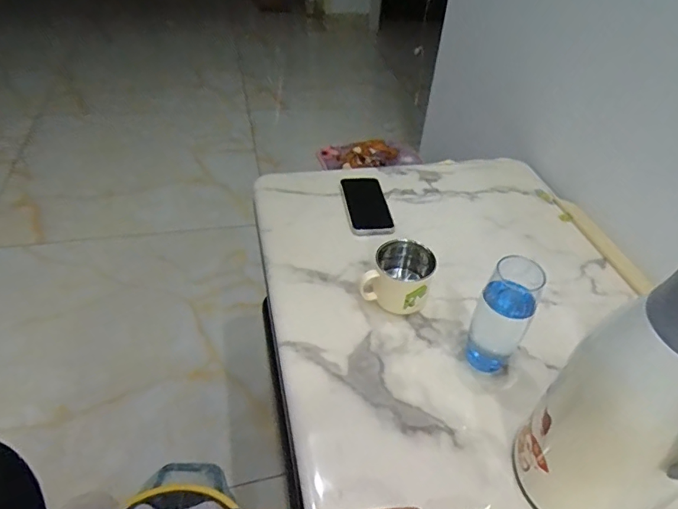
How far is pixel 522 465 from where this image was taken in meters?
0.485

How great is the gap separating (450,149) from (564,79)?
417 mm

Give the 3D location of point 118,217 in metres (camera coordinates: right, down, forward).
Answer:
(-0.666, -0.112, 1.509)

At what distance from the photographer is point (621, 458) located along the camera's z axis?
0.379 meters

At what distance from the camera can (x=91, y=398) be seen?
1087 millimetres

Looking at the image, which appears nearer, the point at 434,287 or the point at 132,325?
the point at 434,287

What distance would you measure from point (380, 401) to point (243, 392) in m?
0.591

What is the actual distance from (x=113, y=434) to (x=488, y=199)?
89.4cm

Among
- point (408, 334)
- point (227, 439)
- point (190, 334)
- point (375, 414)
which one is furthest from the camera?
point (190, 334)

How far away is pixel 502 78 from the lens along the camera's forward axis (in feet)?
4.817

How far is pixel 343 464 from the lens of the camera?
515 millimetres

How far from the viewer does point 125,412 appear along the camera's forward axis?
1056mm

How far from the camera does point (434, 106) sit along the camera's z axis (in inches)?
62.63

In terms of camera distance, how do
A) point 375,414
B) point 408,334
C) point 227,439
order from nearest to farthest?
point 375,414 → point 408,334 → point 227,439

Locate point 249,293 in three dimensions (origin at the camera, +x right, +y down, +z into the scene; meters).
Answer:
(-0.236, 0.104, 1.296)

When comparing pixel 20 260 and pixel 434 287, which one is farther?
pixel 20 260

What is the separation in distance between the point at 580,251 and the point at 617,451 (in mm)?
470

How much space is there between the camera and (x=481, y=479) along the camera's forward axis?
49.9 cm

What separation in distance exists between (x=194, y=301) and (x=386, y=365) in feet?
2.681

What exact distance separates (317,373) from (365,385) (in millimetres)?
61

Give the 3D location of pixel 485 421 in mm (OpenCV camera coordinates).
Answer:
(172, 196, 546)

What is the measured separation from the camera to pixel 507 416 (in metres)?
0.552
